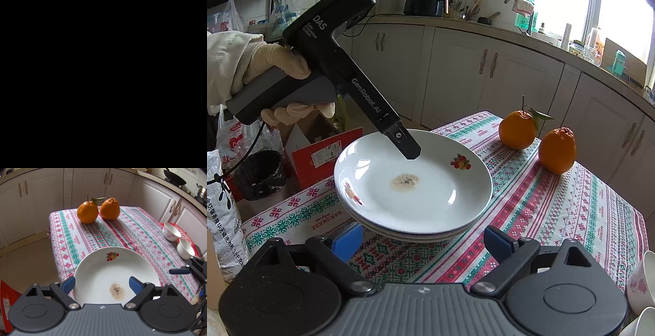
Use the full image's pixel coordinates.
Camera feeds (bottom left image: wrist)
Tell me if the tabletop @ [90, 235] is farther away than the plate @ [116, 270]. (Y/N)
Y
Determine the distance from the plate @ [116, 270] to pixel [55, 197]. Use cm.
88.9 centimetres
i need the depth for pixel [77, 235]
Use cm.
29.6 centimetres
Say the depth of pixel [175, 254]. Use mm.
339 millimetres
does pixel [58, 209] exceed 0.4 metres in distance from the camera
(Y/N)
Y
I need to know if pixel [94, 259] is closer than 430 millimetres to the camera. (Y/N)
Y
